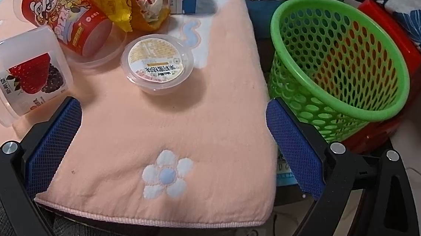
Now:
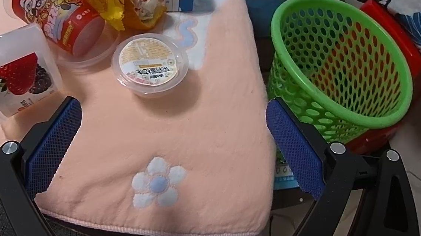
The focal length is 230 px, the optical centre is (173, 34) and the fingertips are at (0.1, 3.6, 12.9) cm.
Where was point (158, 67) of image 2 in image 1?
[165, 65]
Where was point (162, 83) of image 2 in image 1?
[170, 80]
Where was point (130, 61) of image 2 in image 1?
[139, 60]
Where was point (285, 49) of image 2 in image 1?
[284, 48]
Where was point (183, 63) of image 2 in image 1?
[188, 61]
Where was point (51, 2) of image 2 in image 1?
[61, 5]
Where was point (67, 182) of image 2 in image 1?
[79, 176]
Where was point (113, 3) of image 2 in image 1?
[120, 6]
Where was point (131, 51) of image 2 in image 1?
[139, 51]
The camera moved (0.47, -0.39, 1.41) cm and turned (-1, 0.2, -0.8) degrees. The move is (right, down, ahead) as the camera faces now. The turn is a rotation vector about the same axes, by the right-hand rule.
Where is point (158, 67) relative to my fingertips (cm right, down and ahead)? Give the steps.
Same point in image 1: (165, 65)
Lens distortion: small
With the camera's turn undone = (165, 65) rotated by (1, -0.2, 0.8) degrees = (164, 61)
Shift in x = 164 - 158 = 6 px, too small to triangulate
Estimated depth ≈ 20.8 cm
Right of the camera = (x - centre x) × depth / focal length = (158 - 173) × 20.8 / 230 = -1.4 cm
Down from the camera = (y - centre y) × depth / focal length = (67 - 34) × 20.8 / 230 = 3.0 cm
Offset = (right, down, depth) - fingertips = (-1.4, 3.0, 20.8) - (0.1, 3.6, 12.9) = (-1.5, -0.6, 7.9) cm
Would closing now pinch that exact spot? no
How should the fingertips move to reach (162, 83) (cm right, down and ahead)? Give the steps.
Same point in image 1: (170, 80)
Lens distortion: small
With the camera's turn undone = (170, 80) rotated by (1, -0.2, 0.8) degrees = (169, 76)
Shift in x = 169 - 162 = 7 px, too small to triangulate
Estimated depth ≈ 19.3 cm
Right of the camera = (x - centre x) × depth / focal length = (162 - 173) × 19.3 / 230 = -0.9 cm
Down from the camera = (y - centre y) × depth / focal length = (83 - 34) × 19.3 / 230 = 4.1 cm
Offset = (right, down, depth) - fingertips = (-0.9, 4.1, 19.3) - (0.1, 3.6, 12.9) = (-1.0, 0.5, 6.4) cm
Would closing now pinch that exact spot? no
